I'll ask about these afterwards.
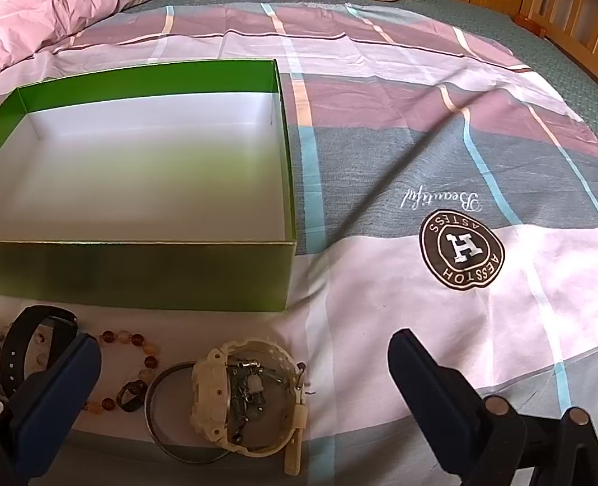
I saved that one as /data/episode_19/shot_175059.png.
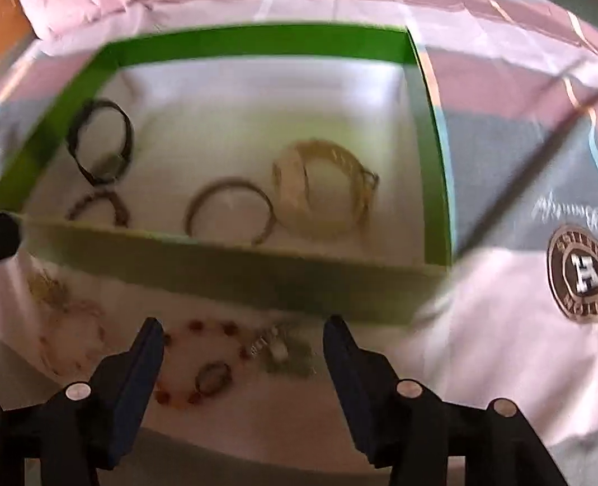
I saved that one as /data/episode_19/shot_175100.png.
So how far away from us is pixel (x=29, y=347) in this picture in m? 0.179 m.
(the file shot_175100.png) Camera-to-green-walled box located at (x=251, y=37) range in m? 0.245 m.
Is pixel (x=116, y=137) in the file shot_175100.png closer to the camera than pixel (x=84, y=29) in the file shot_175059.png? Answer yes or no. Yes.
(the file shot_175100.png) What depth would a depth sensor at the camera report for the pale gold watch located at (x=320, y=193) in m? 0.233 m.
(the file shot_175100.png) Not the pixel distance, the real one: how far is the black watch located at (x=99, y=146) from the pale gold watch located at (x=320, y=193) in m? 0.210 m.
